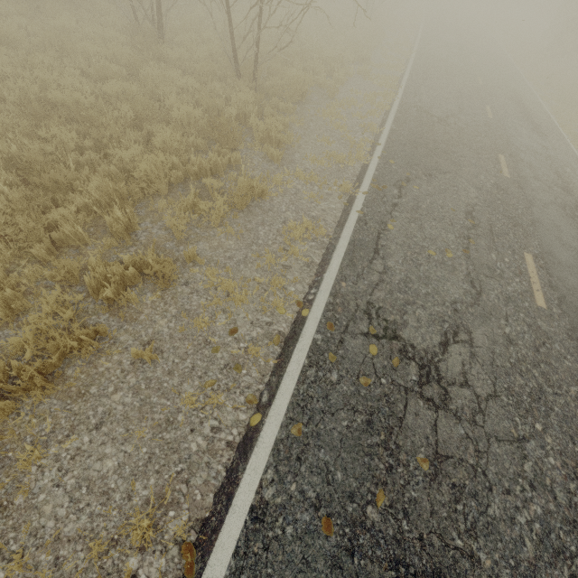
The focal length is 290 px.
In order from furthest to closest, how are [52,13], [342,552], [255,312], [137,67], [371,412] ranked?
[52,13]
[137,67]
[255,312]
[371,412]
[342,552]

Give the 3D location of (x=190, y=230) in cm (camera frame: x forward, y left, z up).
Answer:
(488, 167, 98)

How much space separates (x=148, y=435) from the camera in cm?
301

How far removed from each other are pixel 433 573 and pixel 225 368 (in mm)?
2804

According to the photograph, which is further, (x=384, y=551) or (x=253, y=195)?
(x=253, y=195)

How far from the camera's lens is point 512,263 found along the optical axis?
571 cm

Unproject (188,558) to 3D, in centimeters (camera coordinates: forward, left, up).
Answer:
(247, 86, -230)

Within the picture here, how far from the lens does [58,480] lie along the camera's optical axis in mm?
2664

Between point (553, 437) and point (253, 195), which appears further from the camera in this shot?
point (253, 195)

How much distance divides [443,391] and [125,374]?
3921 mm

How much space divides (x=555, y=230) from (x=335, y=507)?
800cm

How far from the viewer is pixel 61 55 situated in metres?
7.36

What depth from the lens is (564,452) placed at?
3531 mm

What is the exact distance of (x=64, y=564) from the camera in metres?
2.35

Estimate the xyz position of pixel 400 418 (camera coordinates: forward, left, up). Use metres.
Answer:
(3.42, -1.32, -1.53)

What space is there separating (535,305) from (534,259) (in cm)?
144

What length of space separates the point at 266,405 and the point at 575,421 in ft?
13.5

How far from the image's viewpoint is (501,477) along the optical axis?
3213mm

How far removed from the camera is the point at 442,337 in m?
4.26

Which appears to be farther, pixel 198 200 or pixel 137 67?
pixel 137 67

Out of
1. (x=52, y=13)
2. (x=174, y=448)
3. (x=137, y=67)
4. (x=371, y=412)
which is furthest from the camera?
(x=52, y=13)
